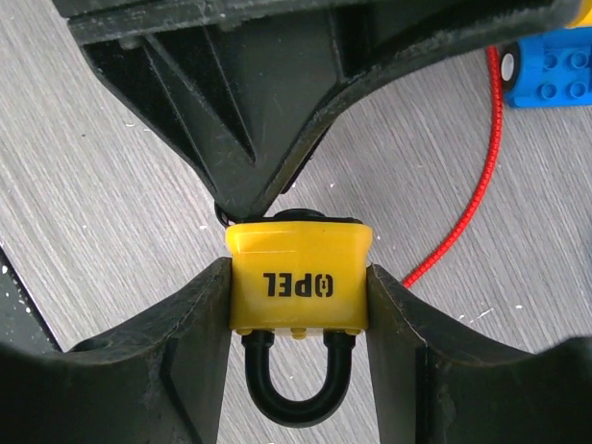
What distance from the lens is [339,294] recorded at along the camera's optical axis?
12.8 centimetres

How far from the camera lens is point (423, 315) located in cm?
9.4

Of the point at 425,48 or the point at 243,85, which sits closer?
the point at 425,48

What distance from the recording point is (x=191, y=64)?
99mm

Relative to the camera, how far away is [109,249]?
27.5 cm

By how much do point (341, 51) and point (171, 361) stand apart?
6.6cm

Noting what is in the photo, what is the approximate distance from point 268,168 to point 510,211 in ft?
0.652

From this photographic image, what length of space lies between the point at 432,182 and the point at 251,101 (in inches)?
7.08

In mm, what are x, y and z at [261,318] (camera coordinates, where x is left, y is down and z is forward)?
(10, 29, 126)

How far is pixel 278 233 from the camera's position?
134 mm

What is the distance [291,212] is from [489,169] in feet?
0.538

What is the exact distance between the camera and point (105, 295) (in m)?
0.280

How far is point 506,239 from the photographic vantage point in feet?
0.855

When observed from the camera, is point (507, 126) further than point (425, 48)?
Yes

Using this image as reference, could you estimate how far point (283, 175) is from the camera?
0.120 metres

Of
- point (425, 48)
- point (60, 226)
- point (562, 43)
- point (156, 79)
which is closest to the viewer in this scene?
point (425, 48)

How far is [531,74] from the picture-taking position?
0.219m

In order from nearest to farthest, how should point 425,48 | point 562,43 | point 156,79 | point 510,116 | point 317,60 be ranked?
point 425,48 < point 317,60 < point 156,79 < point 562,43 < point 510,116

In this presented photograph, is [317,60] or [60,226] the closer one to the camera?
[317,60]

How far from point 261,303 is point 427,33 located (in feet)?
0.289

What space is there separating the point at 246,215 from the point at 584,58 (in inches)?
8.41

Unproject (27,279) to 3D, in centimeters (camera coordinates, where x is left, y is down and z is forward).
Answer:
(17.9, 3.8, 28.1)

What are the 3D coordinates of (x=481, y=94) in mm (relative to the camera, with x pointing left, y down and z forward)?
(-113, -78, 249)
